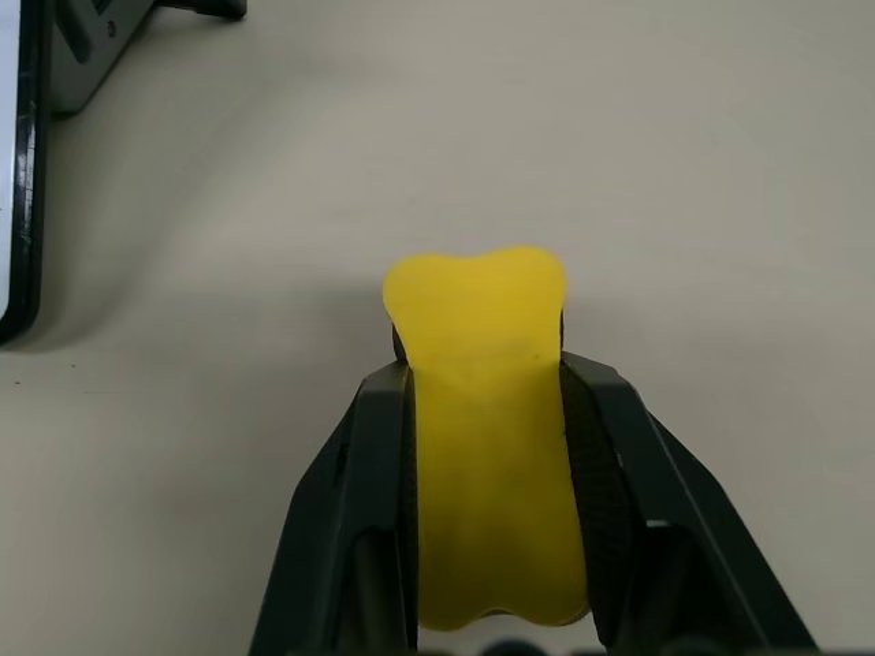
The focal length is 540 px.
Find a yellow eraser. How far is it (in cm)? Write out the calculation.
Location: (484, 409)
Opposite edges: (472, 256), (497, 613)
Size in the image = sqrt((497 - 472)^2 + (613 - 256)^2) = 358 px
Actual size ≈ 6.1 cm
Depth = focal length * actual size / size in the image = 540 * 6.1 / 358 = 9.2 cm
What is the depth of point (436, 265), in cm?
10.3
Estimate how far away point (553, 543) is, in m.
0.08
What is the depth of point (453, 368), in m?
0.09
